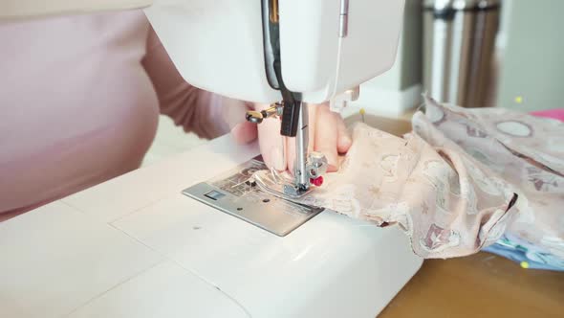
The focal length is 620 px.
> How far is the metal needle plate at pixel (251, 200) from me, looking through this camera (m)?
~0.425 m
